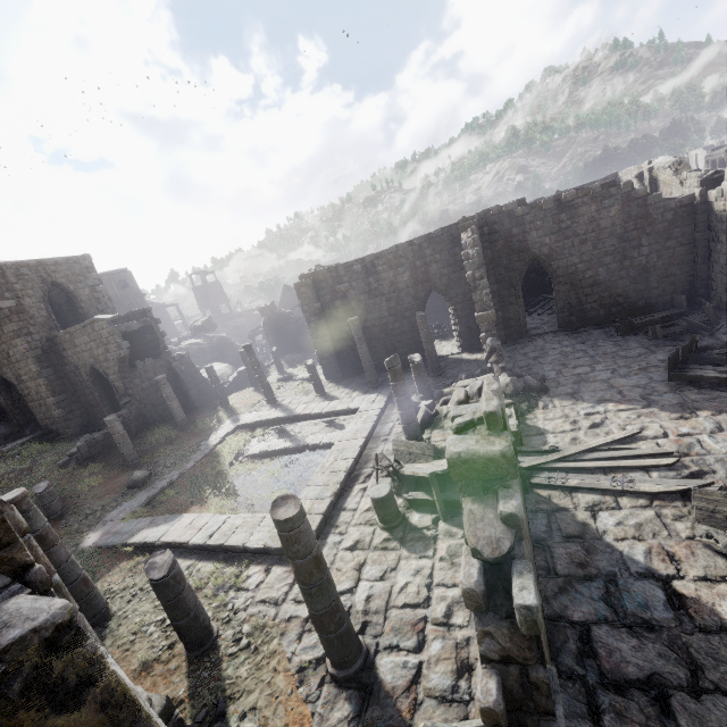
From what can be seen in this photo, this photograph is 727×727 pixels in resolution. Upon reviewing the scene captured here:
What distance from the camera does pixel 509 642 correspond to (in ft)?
11.5

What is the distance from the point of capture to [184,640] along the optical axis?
7.36 m

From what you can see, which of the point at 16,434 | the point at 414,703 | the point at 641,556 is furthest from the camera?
the point at 16,434

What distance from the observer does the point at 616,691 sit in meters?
4.94

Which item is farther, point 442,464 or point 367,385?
point 367,385

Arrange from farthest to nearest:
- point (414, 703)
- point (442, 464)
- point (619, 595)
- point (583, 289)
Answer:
point (583, 289) > point (442, 464) > point (619, 595) > point (414, 703)

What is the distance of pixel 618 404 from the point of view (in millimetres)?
11344

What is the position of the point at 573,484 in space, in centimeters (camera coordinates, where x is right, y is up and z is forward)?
(493, -285, 855)

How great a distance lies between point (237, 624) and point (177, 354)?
775 inches

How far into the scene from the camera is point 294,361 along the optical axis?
105 ft

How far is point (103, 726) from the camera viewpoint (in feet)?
11.4

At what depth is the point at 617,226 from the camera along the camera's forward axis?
16.7 m

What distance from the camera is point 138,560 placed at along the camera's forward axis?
11.0 meters

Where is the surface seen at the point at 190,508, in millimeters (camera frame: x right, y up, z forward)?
(-6404, -5354, 13438)

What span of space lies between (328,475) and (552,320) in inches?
649

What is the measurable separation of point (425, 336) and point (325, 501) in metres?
10.0

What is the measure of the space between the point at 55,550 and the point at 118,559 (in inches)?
139

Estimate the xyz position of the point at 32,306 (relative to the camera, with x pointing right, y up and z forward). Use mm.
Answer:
(-19357, 3354, 21250)

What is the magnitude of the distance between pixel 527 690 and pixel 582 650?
9.74 feet

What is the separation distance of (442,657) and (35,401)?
88.3ft

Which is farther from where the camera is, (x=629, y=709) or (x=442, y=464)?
(x=442, y=464)

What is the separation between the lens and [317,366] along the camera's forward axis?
28.6m
